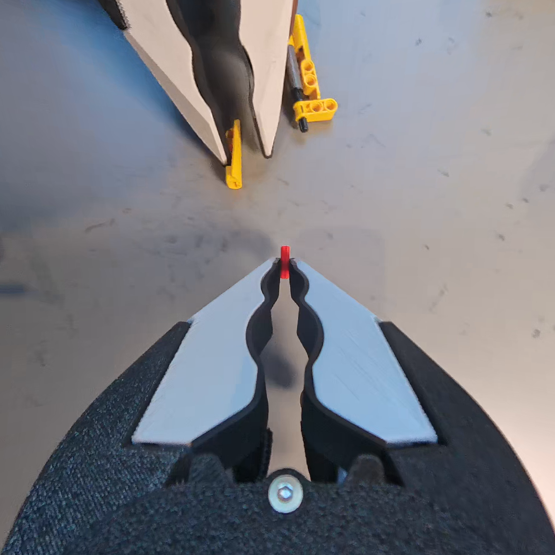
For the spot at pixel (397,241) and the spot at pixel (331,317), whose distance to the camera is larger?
Probably the spot at pixel (397,241).
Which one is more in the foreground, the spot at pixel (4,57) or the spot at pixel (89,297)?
Closer: the spot at pixel (89,297)
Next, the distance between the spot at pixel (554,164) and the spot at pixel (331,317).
Somewhere around 7.2 in.
